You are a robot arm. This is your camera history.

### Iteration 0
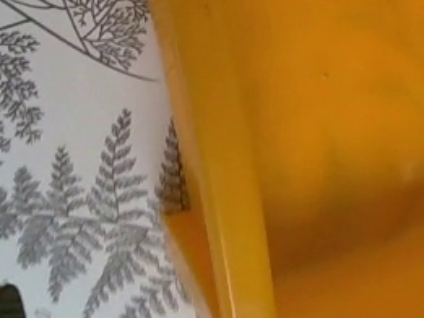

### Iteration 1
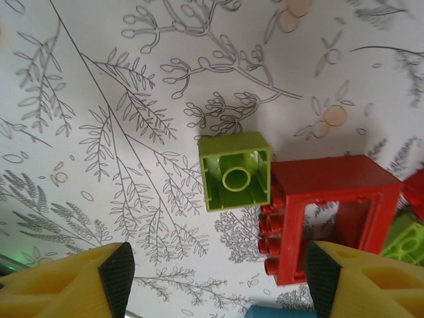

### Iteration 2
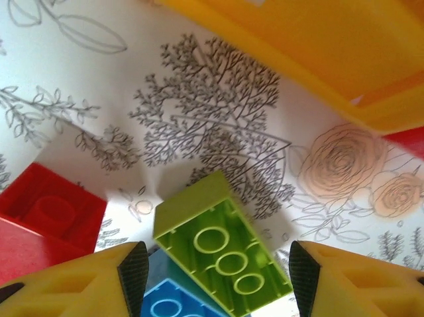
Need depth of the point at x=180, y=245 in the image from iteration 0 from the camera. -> 0.180 m
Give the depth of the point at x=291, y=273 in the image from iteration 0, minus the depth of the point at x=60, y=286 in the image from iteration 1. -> 0.145 m
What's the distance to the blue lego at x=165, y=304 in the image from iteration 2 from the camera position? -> 0.112 m
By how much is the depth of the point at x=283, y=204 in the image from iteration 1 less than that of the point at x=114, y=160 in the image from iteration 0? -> 0.066 m
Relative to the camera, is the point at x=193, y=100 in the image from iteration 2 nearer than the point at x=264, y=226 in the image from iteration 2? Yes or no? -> yes
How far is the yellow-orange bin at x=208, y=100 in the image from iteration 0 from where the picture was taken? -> 0.107 m
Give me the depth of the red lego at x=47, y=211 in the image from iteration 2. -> 0.082 m
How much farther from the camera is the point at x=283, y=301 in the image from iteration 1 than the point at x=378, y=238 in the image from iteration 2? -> 0.062 m
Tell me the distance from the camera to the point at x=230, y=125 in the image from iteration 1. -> 0.132 m
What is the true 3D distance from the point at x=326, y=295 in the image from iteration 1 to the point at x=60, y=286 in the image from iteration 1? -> 0.077 m
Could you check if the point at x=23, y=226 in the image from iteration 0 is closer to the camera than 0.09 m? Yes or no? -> no
